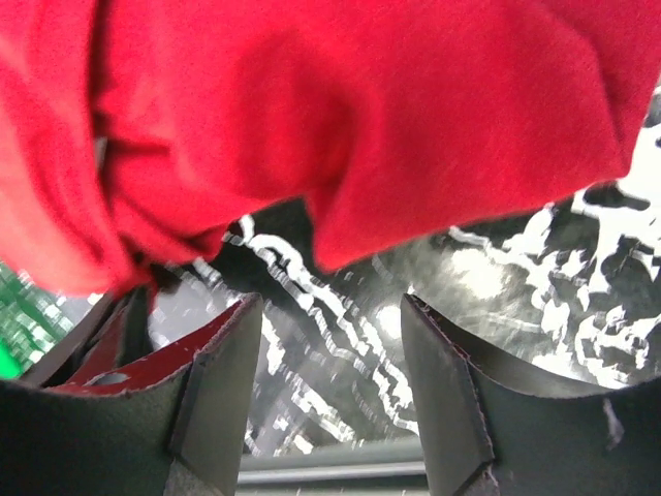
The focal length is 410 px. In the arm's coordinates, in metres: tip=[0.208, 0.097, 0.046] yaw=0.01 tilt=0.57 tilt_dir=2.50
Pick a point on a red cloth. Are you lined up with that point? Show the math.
Red cloth: pixel (416, 118)
Spot straight below the gripper: (368, 258)
Gap right in the picture ≈ 0.027 m
Gap up in the picture ≈ 0.070 m
Picture right, in the arm's axes = (cos(yaw), sin(yaw)) = (cos(0.01), sin(0.01)) = (1.000, 0.010)
Picture up, in the arm's axes = (-sin(yaw), cos(yaw)) = (-0.010, 1.000)
Move = gap right * picture right + gap up * picture up = 0.027 * (1.000, 0.010) + 0.070 * (-0.010, 1.000) = (0.026, 0.070) m
New position = tip + move = (0.208, 0.097) + (0.026, 0.070) = (0.234, 0.167) m
Distance to move = sqrt(0.026^2 + 0.070^2) = 0.075 m
Lined up (within 0.02 m)? 0.075 >= 0.02, so no
